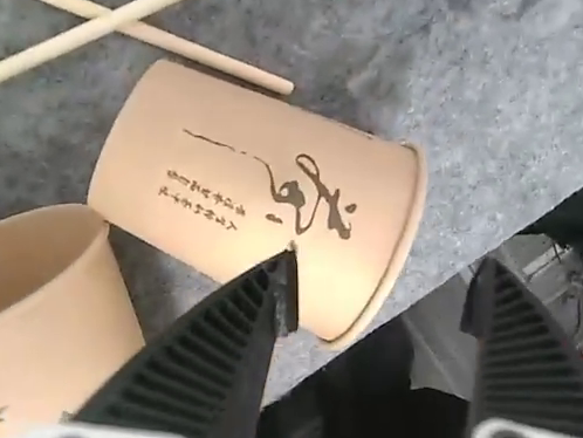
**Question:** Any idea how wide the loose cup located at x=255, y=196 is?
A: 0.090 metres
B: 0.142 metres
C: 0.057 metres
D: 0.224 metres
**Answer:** C

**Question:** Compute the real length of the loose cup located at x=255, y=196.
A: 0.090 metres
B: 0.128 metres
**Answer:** A

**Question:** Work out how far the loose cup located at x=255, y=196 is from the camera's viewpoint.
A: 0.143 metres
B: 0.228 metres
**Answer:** A

